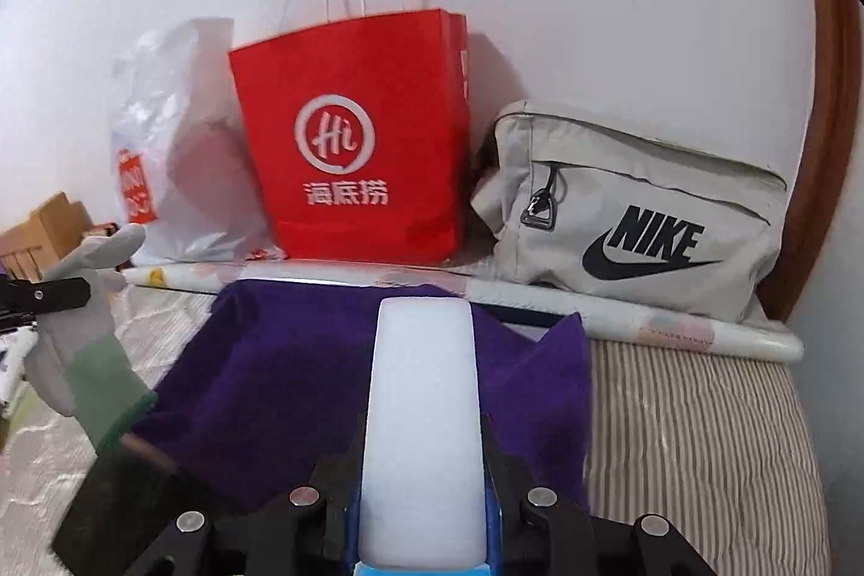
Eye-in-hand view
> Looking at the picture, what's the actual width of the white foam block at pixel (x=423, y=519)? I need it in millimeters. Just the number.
29
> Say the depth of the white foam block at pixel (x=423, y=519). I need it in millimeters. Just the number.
80
